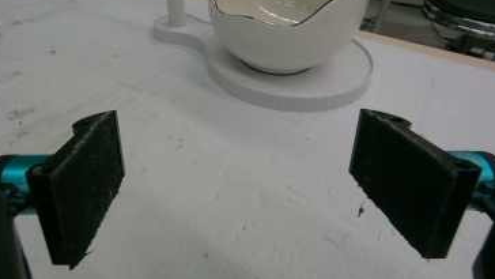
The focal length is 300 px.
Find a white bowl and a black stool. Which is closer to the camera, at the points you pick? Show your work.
White bowl: at (284, 37), depth ~ 22.5 cm
Black stool: at (463, 7), depth ~ 78.0 cm
Comparison: 22.5 < 78.0
Closer to the camera: white bowl
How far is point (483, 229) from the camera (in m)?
0.17
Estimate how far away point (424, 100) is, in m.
0.27
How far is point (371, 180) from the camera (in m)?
0.10
